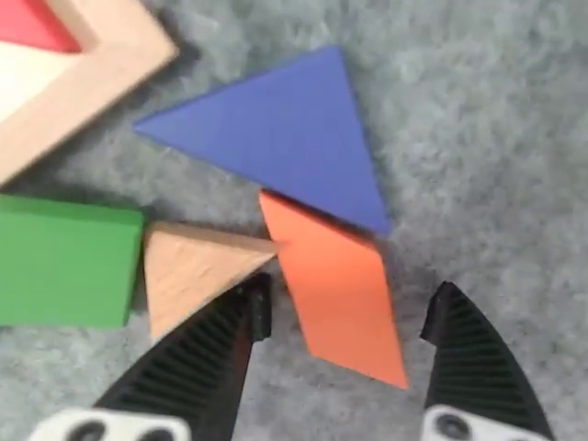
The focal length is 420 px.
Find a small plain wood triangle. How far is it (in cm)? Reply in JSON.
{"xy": [188, 266], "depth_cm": 10.6}
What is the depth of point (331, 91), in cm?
9.2
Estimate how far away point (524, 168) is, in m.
0.11
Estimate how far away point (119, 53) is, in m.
0.09
